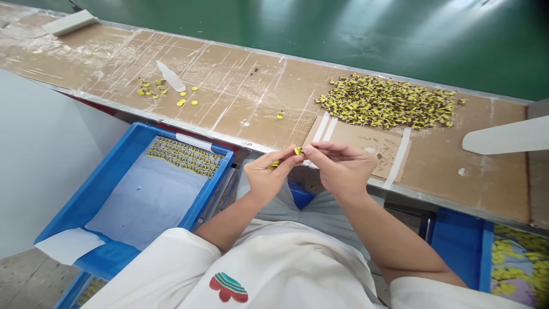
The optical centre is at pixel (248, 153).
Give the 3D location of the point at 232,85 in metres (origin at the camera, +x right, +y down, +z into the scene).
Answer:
(-0.050, -0.283, 0.420)

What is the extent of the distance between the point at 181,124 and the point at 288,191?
1.481 ft

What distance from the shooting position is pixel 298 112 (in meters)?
0.378

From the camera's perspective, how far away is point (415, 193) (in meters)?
0.315

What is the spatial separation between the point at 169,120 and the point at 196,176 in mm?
313

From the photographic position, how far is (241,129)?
375 millimetres

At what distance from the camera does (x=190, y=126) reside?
0.387 meters

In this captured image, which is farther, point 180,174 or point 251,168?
point 180,174

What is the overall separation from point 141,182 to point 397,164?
876 mm

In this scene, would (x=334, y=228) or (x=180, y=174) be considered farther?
(x=180, y=174)

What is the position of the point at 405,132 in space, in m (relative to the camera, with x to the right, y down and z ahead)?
(0.413, -0.073, 0.351)

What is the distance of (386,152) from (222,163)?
455 millimetres

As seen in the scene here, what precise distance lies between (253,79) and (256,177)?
41.0 cm

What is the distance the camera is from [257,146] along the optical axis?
0.362 metres

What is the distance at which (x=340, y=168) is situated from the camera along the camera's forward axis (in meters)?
0.184

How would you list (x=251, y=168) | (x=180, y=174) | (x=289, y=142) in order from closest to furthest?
1. (x=251, y=168)
2. (x=289, y=142)
3. (x=180, y=174)

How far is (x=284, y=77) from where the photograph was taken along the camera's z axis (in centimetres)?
41.4

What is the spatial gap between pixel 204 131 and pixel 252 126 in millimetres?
136

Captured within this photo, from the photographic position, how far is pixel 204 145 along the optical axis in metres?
0.489

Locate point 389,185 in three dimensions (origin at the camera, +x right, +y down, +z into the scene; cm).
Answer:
(33.6, 10.0, 31.9)

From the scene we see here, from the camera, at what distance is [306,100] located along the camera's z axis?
38.9 cm

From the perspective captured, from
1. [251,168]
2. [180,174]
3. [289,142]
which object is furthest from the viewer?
[180,174]
